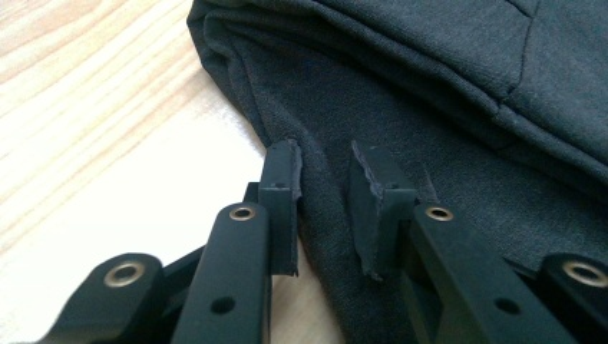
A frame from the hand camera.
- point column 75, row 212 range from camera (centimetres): 10.6
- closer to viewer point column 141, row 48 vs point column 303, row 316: point column 303, row 316
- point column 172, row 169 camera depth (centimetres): 11.3
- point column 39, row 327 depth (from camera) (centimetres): 9.4
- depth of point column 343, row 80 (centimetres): 11.6
